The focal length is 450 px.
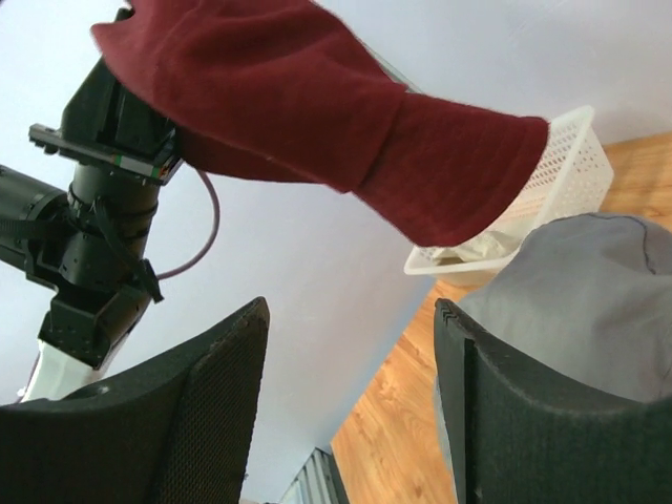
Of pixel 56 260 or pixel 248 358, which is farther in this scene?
pixel 56 260

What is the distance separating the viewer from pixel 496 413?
7.4 centimetres

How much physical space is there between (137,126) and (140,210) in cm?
7.9

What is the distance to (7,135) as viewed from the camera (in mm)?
830

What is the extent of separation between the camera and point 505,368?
0.085 meters

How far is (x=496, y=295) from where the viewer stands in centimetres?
21.3

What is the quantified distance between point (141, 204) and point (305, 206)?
0.593 m

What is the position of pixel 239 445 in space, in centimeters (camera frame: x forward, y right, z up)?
(11.5, -2.4, -4.8)

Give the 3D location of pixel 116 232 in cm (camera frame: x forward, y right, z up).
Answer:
(34.1, -15.9, 1.4)

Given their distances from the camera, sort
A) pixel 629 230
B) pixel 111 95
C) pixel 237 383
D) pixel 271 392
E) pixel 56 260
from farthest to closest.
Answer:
pixel 271 392
pixel 56 260
pixel 111 95
pixel 629 230
pixel 237 383

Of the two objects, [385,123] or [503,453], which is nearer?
[503,453]

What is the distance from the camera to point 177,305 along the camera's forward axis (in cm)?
90.1

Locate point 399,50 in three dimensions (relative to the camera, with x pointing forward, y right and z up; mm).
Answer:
(833, 120, 377)

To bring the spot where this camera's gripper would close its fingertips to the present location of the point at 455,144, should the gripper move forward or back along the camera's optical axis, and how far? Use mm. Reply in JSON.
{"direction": "forward", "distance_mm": 23}

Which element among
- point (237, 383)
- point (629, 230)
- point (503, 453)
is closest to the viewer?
point (503, 453)

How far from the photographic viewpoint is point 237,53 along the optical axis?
0.566ft

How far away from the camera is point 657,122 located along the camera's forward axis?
566mm

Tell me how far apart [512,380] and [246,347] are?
0.227 feet

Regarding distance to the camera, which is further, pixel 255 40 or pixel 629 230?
pixel 629 230

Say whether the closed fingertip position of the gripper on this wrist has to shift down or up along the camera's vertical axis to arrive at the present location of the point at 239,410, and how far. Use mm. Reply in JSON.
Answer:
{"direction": "down", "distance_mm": 21}

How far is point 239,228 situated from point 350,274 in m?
0.242

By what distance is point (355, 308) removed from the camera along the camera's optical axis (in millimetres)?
956

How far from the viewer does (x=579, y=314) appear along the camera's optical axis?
0.573 ft

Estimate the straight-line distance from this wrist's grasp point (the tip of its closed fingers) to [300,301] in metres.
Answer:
0.797

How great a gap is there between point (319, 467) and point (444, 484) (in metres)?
0.407

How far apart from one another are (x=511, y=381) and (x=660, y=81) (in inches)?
23.88

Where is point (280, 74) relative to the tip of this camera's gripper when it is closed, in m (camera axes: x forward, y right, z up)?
(0.022, -0.026, 0.086)
